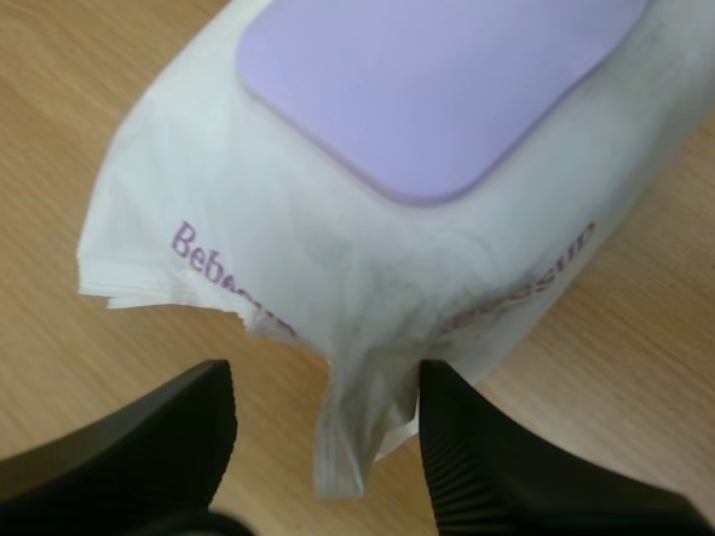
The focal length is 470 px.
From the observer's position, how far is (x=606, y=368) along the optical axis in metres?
0.157

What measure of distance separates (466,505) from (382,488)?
88 millimetres

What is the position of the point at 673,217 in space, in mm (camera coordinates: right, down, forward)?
(117, -19, 168)

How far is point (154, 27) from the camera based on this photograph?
0.753 ft

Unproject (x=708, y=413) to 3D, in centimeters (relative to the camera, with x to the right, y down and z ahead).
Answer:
(11.5, 4.8, 14.9)

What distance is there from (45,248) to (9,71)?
10.2cm

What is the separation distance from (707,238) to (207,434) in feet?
0.581

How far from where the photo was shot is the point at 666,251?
165 mm

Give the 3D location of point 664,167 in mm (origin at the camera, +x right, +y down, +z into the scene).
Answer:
(118, -39, 174)

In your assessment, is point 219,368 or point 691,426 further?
point 691,426

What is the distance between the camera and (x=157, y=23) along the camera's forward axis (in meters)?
0.230

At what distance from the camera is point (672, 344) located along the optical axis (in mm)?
156

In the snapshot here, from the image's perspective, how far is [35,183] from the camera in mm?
212

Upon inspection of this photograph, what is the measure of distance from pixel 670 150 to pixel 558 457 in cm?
15.5

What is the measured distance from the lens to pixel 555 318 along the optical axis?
164 mm

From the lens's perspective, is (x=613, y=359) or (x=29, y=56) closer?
(x=613, y=359)

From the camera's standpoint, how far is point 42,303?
194mm

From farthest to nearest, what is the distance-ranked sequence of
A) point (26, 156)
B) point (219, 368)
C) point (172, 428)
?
1. point (26, 156)
2. point (219, 368)
3. point (172, 428)

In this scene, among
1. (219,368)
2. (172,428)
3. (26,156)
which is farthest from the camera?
(26,156)

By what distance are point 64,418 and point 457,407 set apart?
0.157 m

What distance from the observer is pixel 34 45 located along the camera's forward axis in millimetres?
237

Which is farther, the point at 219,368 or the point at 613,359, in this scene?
the point at 613,359

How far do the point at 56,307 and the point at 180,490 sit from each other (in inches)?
5.25
